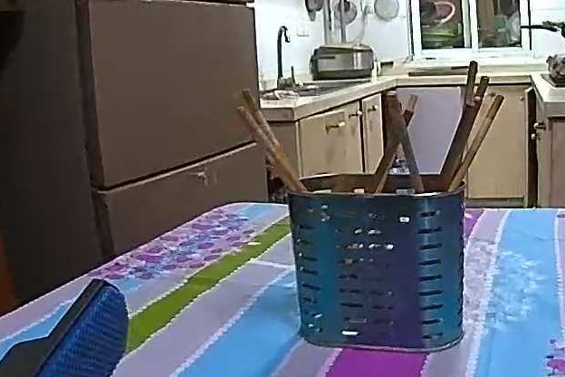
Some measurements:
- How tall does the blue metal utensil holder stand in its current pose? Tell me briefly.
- As it sits, the blue metal utensil holder is 13.3 cm tall.
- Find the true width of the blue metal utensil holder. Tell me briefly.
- The width across the blue metal utensil holder works out to 14.0 cm.
